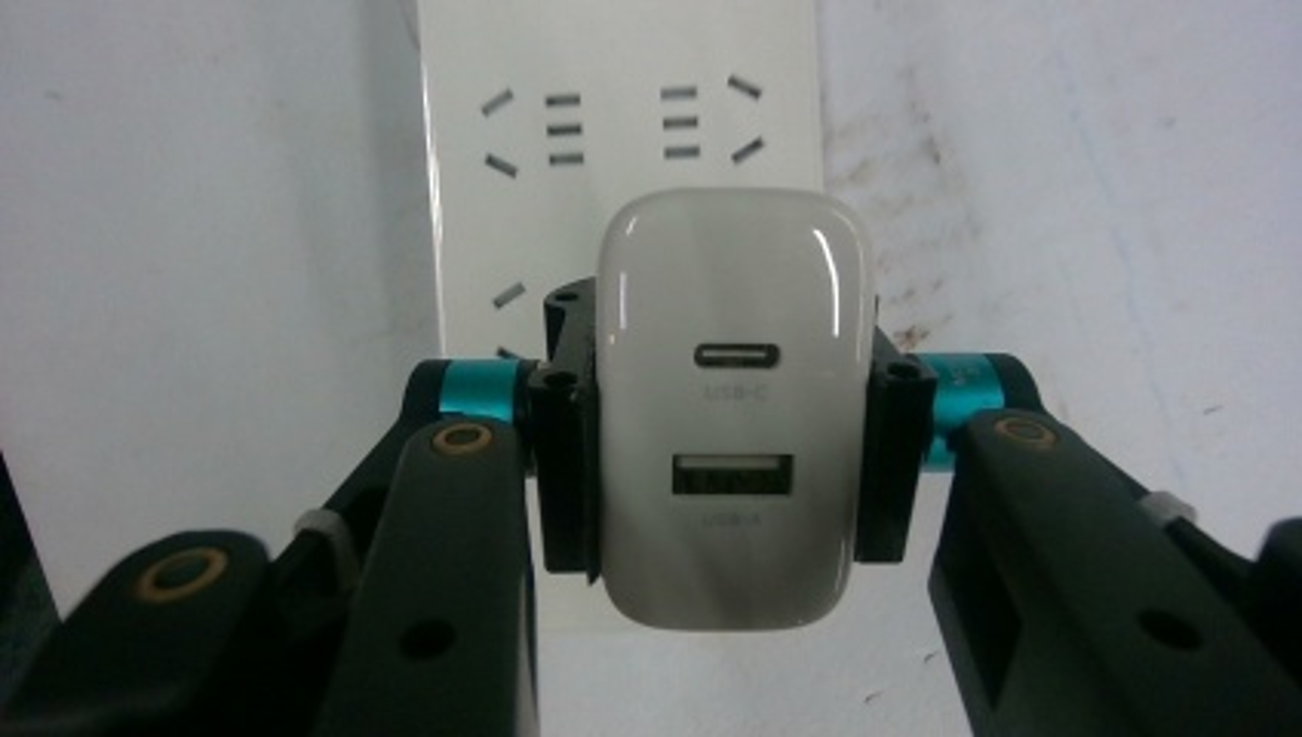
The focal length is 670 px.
Would a depth camera at this viewpoint give the power strip a greater depth reading than the white charger?
Yes
If they were exactly equal in size, which would fill less of the frame: the white charger or the power strip?
The power strip
